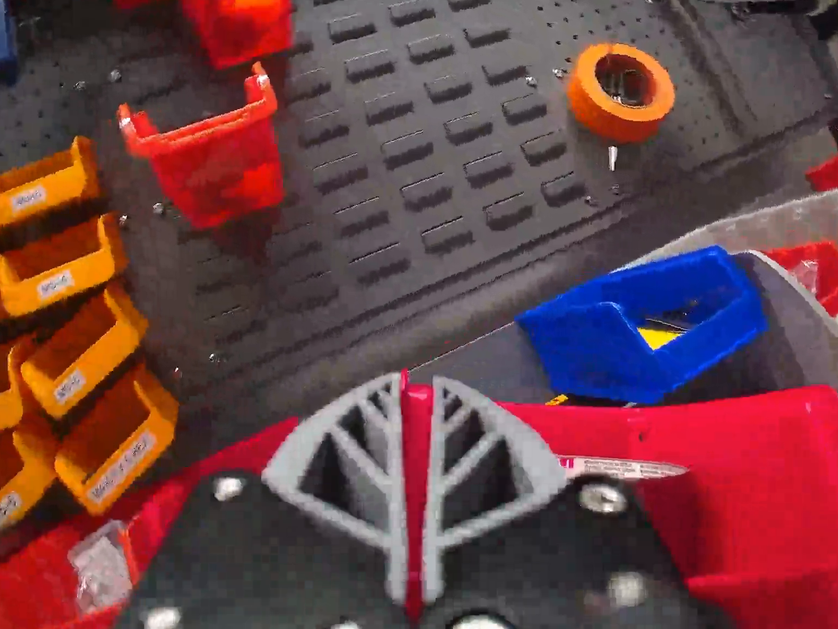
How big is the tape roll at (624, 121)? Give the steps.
Real size ≈ 11.1 cm
Opposite edges: (574, 63), (662, 119)
Apparent size = √((662 - 574)² + (119 - 63)²) = 104 px
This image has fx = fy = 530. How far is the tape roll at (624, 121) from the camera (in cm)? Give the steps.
Distance = focal length · real size / apparent size = 530 · 11.1 / 104 = 56.6 cm
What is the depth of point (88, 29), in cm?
51.1
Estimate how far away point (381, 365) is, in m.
0.500
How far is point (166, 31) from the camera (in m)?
0.527
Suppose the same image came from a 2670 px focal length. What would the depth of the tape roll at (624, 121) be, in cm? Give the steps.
Distance = focal length · real size / apparent size = 2670 · 11.1 / 104 = 285.0 cm
